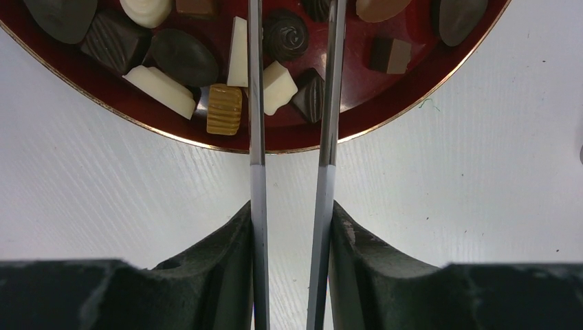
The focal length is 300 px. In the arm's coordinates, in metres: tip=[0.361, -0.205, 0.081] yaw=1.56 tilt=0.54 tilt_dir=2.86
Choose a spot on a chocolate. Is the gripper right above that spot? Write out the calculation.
Chocolate: at (63, 16)
Where the gripper would land: (277, 157)
Offset right in the image ~ -0.104 m
Offset up in the image ~ 0.087 m
Image right, in the arm's axes = (cos(yaw), sin(yaw)) = (cos(1.56), sin(1.56)) = (0.011, 1.000)
Image up, in the arm's axes = (-sin(yaw), cos(yaw)) = (-1.000, 0.011)
Move = offset right * image right + offset up * image up = -0.104 * (0.011, 1.000) + 0.087 * (-1.000, 0.011) = (-0.088, -0.103) m
Goal = tip + move = (0.361, -0.205) + (-0.088, -0.103) = (0.273, -0.308) m
Length of the move = sqrt((-0.088)**2 + (-0.103)**2) = 0.135 m
Lined up (within 0.02 m)? 0.135 >= 0.02, so no
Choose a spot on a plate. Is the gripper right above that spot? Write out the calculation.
Plate: at (379, 94)
Where the gripper would land: (277, 157)
Offset right in the image ~ 0.070 m
Offset up in the image ~ 0.044 m
Image right, in the arm's axes = (cos(yaw), sin(yaw)) = (cos(1.56), sin(1.56)) = (0.011, 1.000)
Image up, in the arm's axes = (-sin(yaw), cos(yaw)) = (-1.000, 0.011)
Move = offset right * image right + offset up * image up = 0.070 * (0.011, 1.000) + 0.044 * (-1.000, 0.011) = (-0.043, 0.070) m
Goal = tip + move = (0.361, -0.205) + (-0.043, 0.070) = (0.318, -0.135) m
Length of the move = sqrt((-0.043)**2 + 0.070**2) = 0.082 m
Lined up (within 0.02 m)? 0.082 >= 0.02, so no
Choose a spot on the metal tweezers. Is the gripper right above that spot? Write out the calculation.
Metal tweezers: at (337, 17)
Where the gripper would land: (277, 157)
Offset right in the image ~ 0.017 m
Offset up in the image ~ 0.083 m
Image right, in the arm's axes = (cos(yaw), sin(yaw)) = (cos(1.56), sin(1.56)) = (0.011, 1.000)
Image up, in the arm's axes = (-sin(yaw), cos(yaw)) = (-1.000, 0.011)
Move = offset right * image right + offset up * image up = 0.017 * (0.011, 1.000) + 0.083 * (-1.000, 0.011) = (-0.083, 0.018) m
Goal = tip + move = (0.361, -0.205) + (-0.083, 0.018) = (0.278, -0.187) m
Length of the move = sqrt((-0.083)**2 + 0.018**2) = 0.085 m
Lined up (within 0.02 m)? 0.085 >= 0.02, so no
